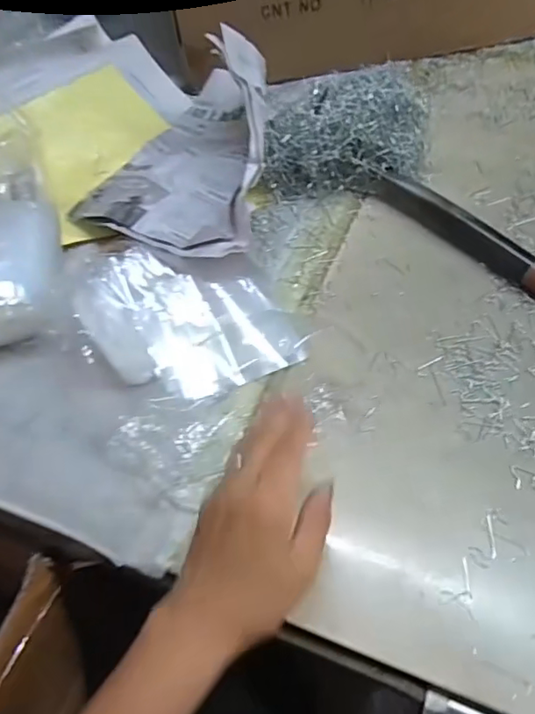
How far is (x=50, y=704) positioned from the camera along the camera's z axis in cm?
41.9

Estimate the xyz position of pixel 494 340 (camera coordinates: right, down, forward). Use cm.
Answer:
(19.5, -1.4, 49.1)

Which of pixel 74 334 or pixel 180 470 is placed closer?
pixel 180 470

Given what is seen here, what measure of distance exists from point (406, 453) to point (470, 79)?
1.919 ft

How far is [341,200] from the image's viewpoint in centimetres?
62.3

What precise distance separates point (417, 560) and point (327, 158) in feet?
1.325

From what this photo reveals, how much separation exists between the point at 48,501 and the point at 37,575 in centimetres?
5.5

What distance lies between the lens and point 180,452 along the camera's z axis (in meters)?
0.439

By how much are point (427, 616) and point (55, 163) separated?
1.847ft

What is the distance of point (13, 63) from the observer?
2.272 feet

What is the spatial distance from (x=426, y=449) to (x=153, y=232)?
0.323m

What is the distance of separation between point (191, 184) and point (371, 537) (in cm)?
38.9

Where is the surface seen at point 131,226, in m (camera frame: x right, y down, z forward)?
(-0.132, -0.126, 0.551)

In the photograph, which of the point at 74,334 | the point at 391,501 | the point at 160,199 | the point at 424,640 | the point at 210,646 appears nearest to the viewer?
the point at 210,646

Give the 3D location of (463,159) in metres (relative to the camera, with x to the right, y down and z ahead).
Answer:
(0.227, -0.229, 0.661)

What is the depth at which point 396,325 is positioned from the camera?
506mm

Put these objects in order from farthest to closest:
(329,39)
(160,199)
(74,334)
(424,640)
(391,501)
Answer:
(329,39)
(160,199)
(74,334)
(391,501)
(424,640)

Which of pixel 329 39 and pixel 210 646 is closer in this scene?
pixel 210 646

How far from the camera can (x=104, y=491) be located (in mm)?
423

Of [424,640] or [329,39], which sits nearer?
[424,640]

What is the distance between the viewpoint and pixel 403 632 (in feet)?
1.170

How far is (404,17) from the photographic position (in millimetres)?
756

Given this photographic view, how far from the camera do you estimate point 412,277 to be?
1.795 feet
